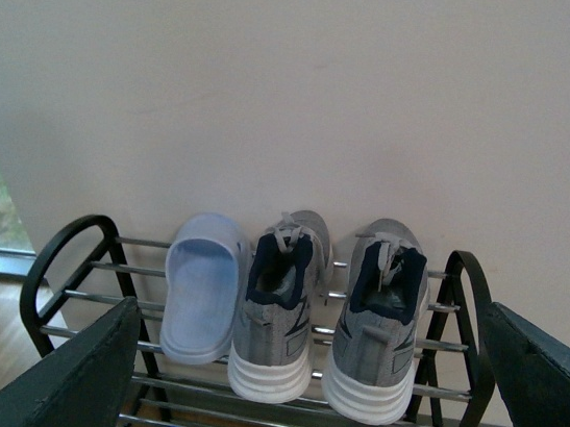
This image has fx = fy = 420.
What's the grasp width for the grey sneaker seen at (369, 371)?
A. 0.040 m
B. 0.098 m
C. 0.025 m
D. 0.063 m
D.
